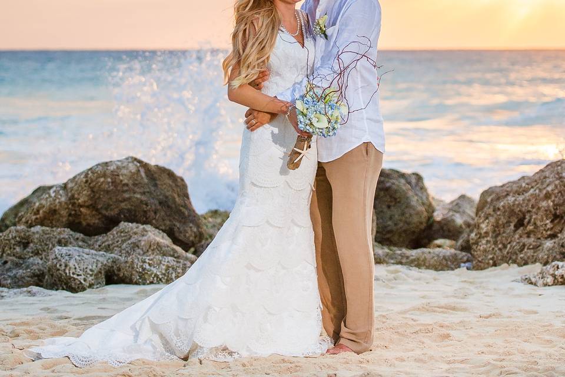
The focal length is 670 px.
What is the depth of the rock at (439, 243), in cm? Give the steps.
Edges: (429, 243), (456, 245)
Actual size ≈ 36.6 cm
Apparent size = √((456 − 429)² + (245 − 243)²) = 27 px
Depth = focal length × actual size ÷ apparent size = 670 × 36.6 ÷ 27 = 908.2 cm
